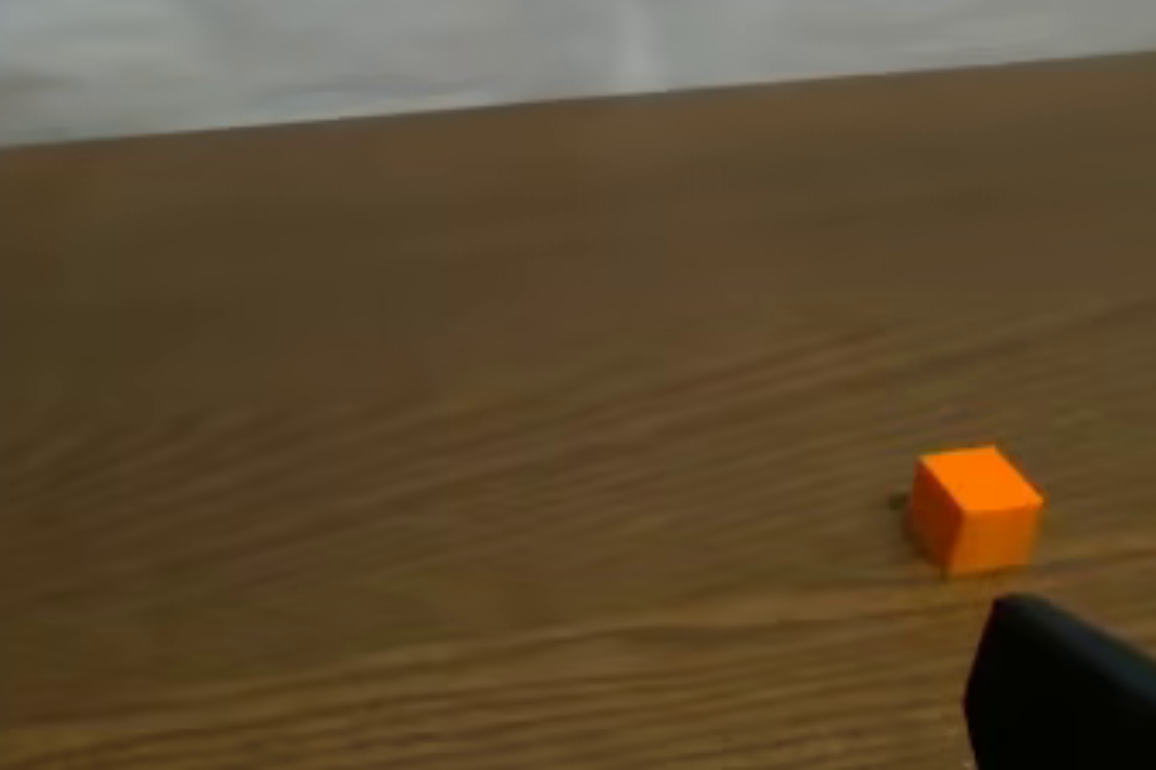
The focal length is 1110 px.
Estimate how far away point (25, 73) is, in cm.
60.4
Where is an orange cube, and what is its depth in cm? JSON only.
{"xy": [979, 504], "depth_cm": 32.7}
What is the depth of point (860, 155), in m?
0.598
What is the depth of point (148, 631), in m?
0.318
